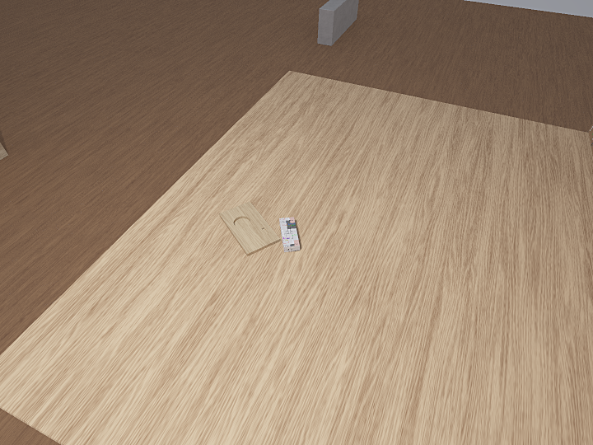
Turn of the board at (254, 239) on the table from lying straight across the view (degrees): 58 degrees
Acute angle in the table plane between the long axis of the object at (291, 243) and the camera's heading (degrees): 9 degrees
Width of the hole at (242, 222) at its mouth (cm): 4 cm
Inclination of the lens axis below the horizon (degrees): 46 degrees
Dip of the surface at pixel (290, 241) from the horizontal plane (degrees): 2 degrees
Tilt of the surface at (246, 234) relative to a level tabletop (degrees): 0 degrees
